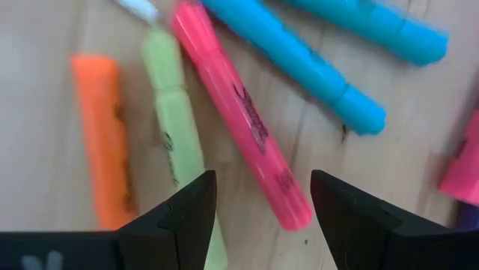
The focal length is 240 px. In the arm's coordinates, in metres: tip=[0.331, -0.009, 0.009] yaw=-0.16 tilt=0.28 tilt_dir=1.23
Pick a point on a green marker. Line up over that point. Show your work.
Green marker: pixel (162, 56)
Going straight down, the gripper lands at: (261, 172)
Error right in the picture ≈ -0.045 m
Error up in the picture ≈ 0.054 m
Picture right, in the arm's axes = (cos(yaw), sin(yaw)) = (cos(-0.16), sin(-0.16)) = (0.987, -0.159)
Picture up, in the arm's axes = (-sin(yaw), cos(yaw)) = (0.159, 0.987)
Move = error right × picture right + error up × picture up = -0.045 × (0.987, -0.159) + 0.054 × (0.159, 0.987) = (-0.036, 0.060) m
New position = tip + move = (0.331, -0.009) + (-0.036, 0.060) = (0.295, 0.051) m
Length of the move = √((-0.036)² + 0.060²) = 0.070 m
Lined up before the move (within 0.02 m)? 0.070 ≥ 0.02, so no
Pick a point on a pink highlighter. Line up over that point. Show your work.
Pink highlighter: pixel (191, 26)
Going straight down, the gripper lands at: (261, 172)
Error right in the picture ≈ -0.031 m
Error up in the picture ≈ 0.068 m
Picture right, in the arm's axes = (cos(yaw), sin(yaw)) = (cos(-0.16), sin(-0.16)) = (0.987, -0.159)
Picture up, in the arm's axes = (-sin(yaw), cos(yaw)) = (0.159, 0.987)
Move = error right × picture right + error up × picture up = -0.031 × (0.987, -0.159) + 0.068 × (0.159, 0.987) = (-0.020, 0.072) m
New position = tip + move = (0.331, -0.009) + (-0.020, 0.072) = (0.311, 0.063) m
Length of the move = √((-0.020)² + 0.072²) = 0.075 m
Lined up before the move (within 0.02 m)? 0.075 ≥ 0.02, so no
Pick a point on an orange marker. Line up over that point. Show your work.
Orange marker: pixel (95, 68)
Going straight down, the gripper lands at: (261, 172)
Error right in the picture ≈ -0.074 m
Error up in the picture ≈ 0.049 m
Picture right, in the arm's axes = (cos(yaw), sin(yaw)) = (cos(-0.16), sin(-0.16)) = (0.987, -0.159)
Picture up, in the arm's axes = (-sin(yaw), cos(yaw)) = (0.159, 0.987)
Move = error right × picture right + error up × picture up = -0.074 × (0.987, -0.159) + 0.049 × (0.159, 0.987) = (-0.065, 0.060) m
New position = tip + move = (0.331, -0.009) + (-0.065, 0.060) = (0.266, 0.051) m
Length of the move = √((-0.065)² + 0.060²) = 0.088 m
Lined up before the move (within 0.02 m)? 0.088 ≥ 0.02, so no
